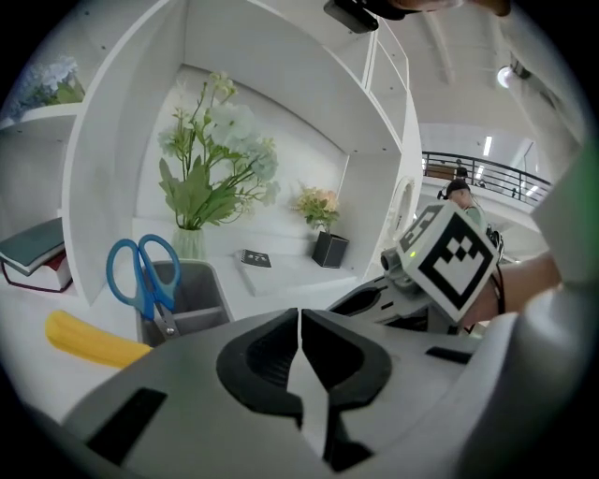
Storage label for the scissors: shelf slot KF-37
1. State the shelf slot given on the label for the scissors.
Shelf slot KF-37
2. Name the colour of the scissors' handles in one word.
Blue
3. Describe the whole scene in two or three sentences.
A gripper reaches over a white desk with shelves that hold artificial-looking flowers and books. Scissors stand in a grey container beside a curved yellow object, and a cube with a black-and-white marker pattern is on the right. A person in a dark cap and a railing are visible in the background.
4. For the spot at pixel <210, 154> and the grey holder at pixel <192, 285>, which is farther from the camera?
grey holder at pixel <192, 285>
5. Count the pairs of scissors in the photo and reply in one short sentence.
There is one pair of scissors.
6. For this image, determine the depth of the spot at pixel <243, 207>. (Unit: inches) Number only.
8
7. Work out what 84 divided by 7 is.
It is 12.
